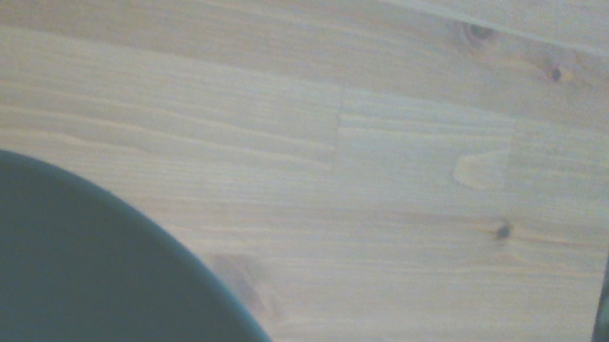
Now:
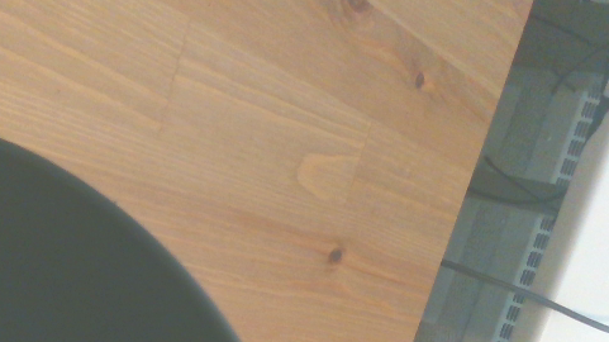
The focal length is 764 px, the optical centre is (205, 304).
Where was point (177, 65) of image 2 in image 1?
[338, 120]
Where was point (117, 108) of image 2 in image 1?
[298, 161]
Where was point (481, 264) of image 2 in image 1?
out of view
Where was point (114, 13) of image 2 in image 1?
[287, 99]
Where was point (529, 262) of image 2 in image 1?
out of view
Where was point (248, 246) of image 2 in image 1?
[420, 238]
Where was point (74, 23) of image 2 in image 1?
[260, 114]
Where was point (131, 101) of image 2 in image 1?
[308, 154]
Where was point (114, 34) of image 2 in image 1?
[289, 113]
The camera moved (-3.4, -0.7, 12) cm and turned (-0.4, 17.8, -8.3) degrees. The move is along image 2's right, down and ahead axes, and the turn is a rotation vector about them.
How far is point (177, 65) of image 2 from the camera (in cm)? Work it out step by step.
In image 1: (338, 120)
Lens distortion: small
With the camera's turn undone = (338, 120) rotated by (0.4, -17.8, 8.3) degrees = (125, 120)
Shift in y = 120 - 65 = 55 px
Pixels from centre = 120 - 304 = -184 px
Depth = (focal length * move down - pixels from centre * move ahead) / shift = (764 * (-0.7) - (-184) * 12) / 55 = (-534.8 - (-2208)) / 55 = 1673.2 / 55 = 30.4 cm
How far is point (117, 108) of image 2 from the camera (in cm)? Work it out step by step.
In image 1: (298, 161)
Lens distortion: small
With the camera's turn undone = (298, 161) rotated by (0.4, -17.8, 8.3) degrees = (80, 152)
Shift in y = 152 - 108 = 44 px
Pixels from centre = 152 - 304 = -152 px
Depth = (focal length * move down - pixels from centre * move ahead) / shift = (764 * (-0.7) - (-152) * 12) / 44 = (-534.8 - (-1824)) / 44 = 1289.2 / 44 = 29.3 cm
